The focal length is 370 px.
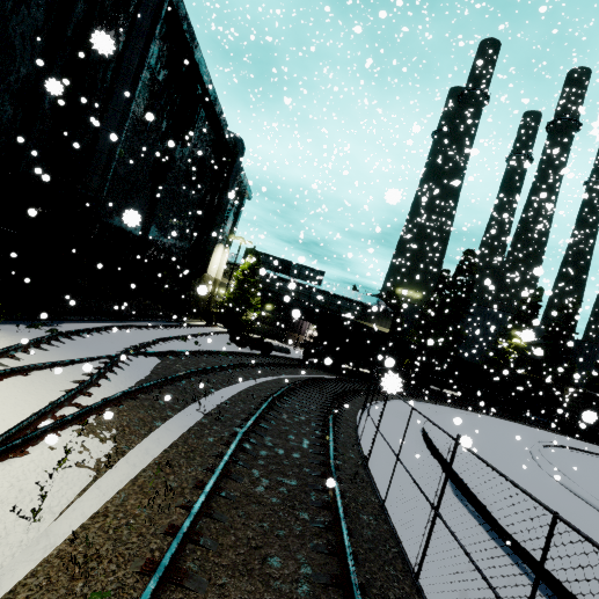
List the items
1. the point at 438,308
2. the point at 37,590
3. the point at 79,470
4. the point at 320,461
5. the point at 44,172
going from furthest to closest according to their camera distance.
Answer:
the point at 438,308 > the point at 44,172 > the point at 320,461 > the point at 79,470 > the point at 37,590

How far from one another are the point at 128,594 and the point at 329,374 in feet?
79.6

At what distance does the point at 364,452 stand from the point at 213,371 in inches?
266

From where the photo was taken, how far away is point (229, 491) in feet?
19.0

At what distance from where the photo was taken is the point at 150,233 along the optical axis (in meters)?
22.5

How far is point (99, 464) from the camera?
18.4 feet

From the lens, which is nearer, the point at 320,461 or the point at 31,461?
the point at 31,461

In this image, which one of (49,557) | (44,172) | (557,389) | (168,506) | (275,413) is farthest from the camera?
(557,389)

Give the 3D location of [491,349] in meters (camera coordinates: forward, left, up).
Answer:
(49.54, -26.03, -6.89)

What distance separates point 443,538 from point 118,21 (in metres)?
20.7

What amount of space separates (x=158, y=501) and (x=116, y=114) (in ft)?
46.7

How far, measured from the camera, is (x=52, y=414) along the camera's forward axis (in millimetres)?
6471

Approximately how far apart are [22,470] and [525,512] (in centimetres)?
1074

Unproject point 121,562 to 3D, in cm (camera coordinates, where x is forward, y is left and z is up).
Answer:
(374, 184, -273)

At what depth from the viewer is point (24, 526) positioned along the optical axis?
3899 mm

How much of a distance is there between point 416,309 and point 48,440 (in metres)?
73.6

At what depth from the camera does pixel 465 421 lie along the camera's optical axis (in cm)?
2351

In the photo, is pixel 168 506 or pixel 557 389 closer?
pixel 168 506

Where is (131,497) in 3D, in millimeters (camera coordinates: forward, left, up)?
(5021, 2310, -2744)

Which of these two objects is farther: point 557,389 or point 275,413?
point 557,389

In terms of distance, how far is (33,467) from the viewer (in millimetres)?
4830

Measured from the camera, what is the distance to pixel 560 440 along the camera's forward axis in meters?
29.7

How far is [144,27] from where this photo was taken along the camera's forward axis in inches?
569
